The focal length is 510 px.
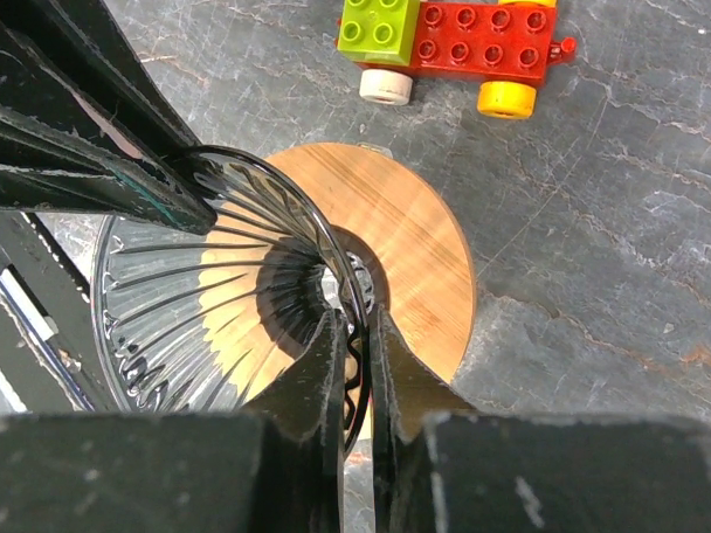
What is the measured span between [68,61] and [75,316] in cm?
31.3

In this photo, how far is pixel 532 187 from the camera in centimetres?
25.9

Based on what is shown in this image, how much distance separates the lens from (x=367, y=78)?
0.26m

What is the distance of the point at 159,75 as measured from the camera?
1.106ft

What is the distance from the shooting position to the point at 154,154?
13.6 centimetres

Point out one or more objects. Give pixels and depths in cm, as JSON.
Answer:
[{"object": "dripper", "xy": [171, 320], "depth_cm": 19.3}]

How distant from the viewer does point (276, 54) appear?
305mm

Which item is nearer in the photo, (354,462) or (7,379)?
(354,462)

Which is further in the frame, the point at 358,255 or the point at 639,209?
the point at 639,209

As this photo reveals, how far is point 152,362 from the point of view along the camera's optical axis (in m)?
0.19

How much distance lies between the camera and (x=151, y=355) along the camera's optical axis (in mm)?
188

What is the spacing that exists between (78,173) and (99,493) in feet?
0.40

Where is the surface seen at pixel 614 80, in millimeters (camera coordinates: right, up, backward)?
(126, 91, -241)

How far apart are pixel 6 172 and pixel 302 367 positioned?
0.328 ft

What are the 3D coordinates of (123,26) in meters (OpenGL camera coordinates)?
(-0.158, 0.164, -0.345)

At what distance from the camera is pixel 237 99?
31.8 cm

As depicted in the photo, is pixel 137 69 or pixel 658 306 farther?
pixel 658 306

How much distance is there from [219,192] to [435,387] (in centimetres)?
10.3
